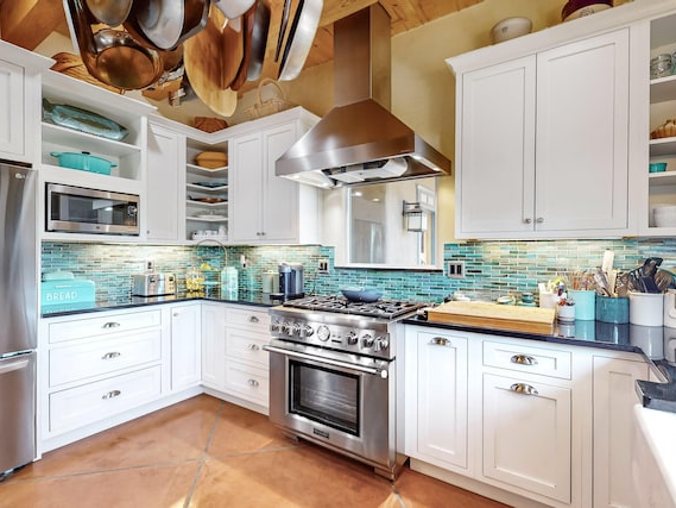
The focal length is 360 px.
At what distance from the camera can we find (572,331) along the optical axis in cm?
175

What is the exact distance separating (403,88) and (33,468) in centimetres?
347

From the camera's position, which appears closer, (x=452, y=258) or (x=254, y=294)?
(x=452, y=258)

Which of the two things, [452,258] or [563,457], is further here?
[452,258]

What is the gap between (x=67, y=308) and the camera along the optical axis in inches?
91.6

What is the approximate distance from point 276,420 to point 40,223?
6.44 feet

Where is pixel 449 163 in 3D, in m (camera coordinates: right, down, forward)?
(0.74, -0.60, 2.41)

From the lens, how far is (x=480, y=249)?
8.02ft

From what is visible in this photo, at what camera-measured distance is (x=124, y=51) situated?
106 cm

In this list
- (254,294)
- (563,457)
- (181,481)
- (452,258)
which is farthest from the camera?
(254,294)

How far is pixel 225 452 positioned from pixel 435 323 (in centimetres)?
156

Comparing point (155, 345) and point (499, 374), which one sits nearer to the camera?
point (499, 374)

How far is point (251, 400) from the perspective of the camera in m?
2.78

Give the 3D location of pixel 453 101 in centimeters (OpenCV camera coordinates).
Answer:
(81, -108, 257)

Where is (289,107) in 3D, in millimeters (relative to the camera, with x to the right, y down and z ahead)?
(-438, -1303, 3198)

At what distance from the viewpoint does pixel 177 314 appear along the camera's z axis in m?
2.91

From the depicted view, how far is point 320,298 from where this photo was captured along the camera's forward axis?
2.73 m

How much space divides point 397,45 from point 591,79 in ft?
4.73

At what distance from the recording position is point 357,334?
207 cm

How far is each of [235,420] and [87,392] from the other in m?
1.02

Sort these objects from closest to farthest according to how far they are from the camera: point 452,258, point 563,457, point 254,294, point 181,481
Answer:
point 563,457 → point 181,481 → point 452,258 → point 254,294

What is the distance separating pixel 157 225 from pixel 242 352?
4.31 ft

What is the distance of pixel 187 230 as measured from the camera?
3.49 meters
